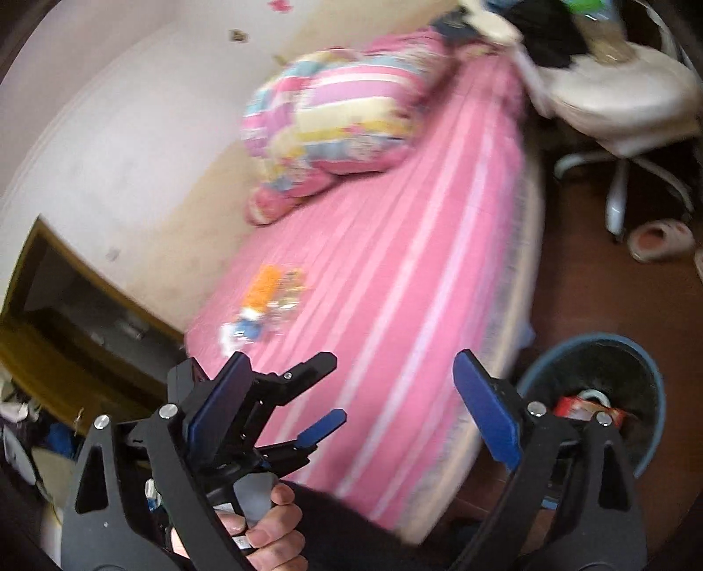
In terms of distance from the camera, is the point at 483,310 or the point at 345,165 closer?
the point at 483,310

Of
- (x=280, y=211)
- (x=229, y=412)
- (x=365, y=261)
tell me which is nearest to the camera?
(x=229, y=412)

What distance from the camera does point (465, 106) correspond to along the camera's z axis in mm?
574

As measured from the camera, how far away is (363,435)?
1.064ft

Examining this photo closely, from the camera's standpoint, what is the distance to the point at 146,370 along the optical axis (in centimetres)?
241.4

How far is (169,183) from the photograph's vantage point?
61.27 inches

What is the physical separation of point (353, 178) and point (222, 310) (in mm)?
754

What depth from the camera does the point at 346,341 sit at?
40.5 centimetres

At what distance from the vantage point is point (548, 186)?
835 mm

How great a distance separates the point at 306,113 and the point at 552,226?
88.3 cm

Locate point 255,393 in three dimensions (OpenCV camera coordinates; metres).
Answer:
(-0.064, 0.074, 0.161)

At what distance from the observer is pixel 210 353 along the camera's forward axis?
2.846 ft

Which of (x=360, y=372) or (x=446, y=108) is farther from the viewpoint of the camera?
(x=446, y=108)

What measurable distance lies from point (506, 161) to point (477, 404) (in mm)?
594

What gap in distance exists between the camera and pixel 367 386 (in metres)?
0.36

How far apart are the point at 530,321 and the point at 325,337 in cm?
61.2

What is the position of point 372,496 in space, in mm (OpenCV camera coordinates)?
(28, 294, 286)

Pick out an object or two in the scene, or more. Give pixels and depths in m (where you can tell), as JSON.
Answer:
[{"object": "red bag", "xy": [589, 406]}, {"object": "bin", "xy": [571, 345], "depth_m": 0.315}, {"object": "folded quilt", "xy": [334, 119], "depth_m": 0.607}, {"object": "white office chair", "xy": [615, 106]}]
